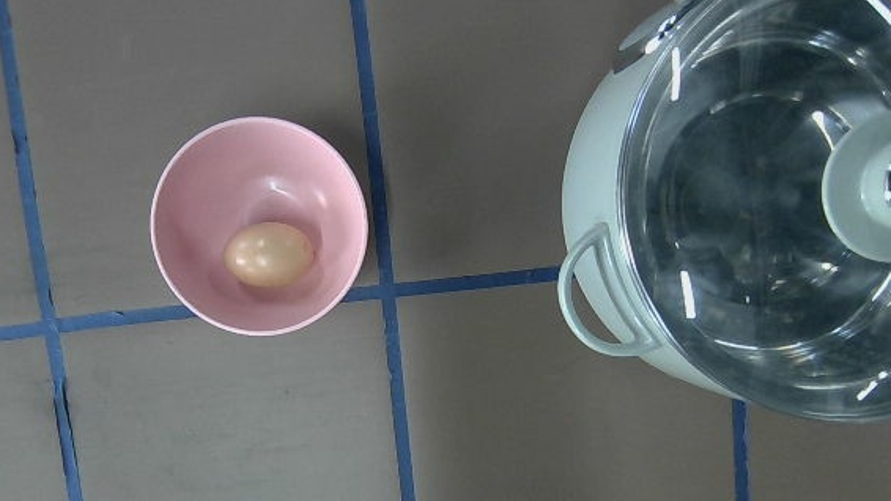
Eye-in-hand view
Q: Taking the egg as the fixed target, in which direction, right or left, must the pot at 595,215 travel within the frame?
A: Left
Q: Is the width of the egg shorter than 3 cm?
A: No
